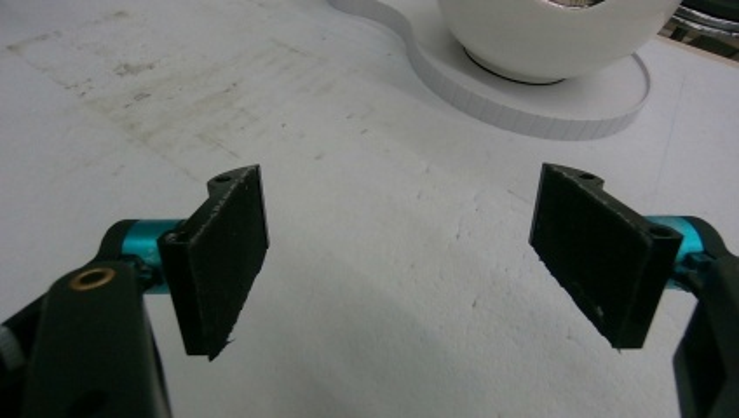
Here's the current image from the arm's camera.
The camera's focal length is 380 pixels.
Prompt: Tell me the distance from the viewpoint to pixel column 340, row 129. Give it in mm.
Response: I'd estimate 211 millimeters.

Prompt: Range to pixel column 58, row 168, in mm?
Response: 174 millimeters from the camera.

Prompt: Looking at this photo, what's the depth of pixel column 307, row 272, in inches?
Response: The camera is 6.0 inches from pixel column 307, row 272.

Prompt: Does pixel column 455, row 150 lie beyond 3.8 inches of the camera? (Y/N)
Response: Y

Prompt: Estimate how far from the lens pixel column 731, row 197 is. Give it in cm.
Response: Roughly 20.6 centimeters from the viewpoint.

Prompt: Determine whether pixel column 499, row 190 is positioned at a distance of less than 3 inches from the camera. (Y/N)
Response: N

